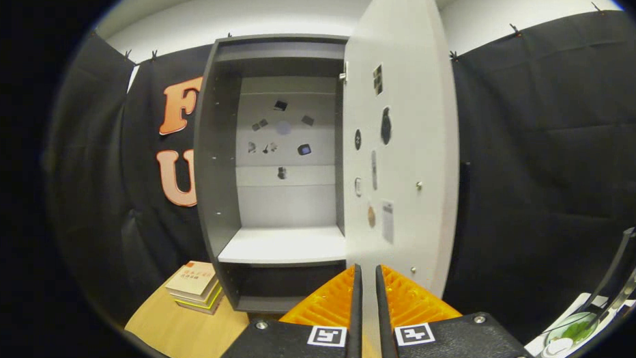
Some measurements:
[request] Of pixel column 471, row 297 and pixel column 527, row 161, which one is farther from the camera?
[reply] Pixel column 471, row 297
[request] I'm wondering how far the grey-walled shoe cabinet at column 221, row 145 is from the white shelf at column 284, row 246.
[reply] 351 millimetres
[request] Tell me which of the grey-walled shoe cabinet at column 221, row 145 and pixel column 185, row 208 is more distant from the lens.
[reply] Pixel column 185, row 208
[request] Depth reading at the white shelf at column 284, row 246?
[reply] 557 millimetres
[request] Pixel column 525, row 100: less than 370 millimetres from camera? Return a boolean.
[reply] False
